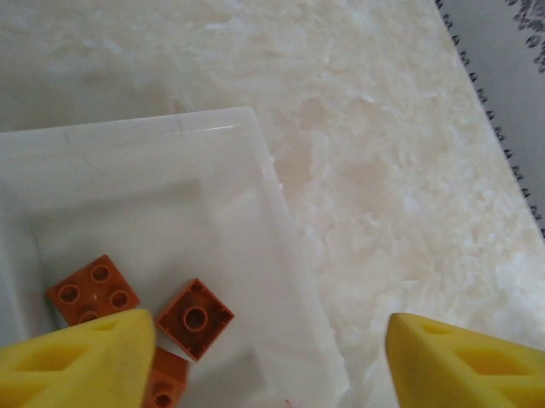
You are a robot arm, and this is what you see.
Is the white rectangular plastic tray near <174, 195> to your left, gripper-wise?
yep

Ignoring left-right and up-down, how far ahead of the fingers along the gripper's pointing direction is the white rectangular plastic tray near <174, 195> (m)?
Roughly 0.126 m ahead of the tips.

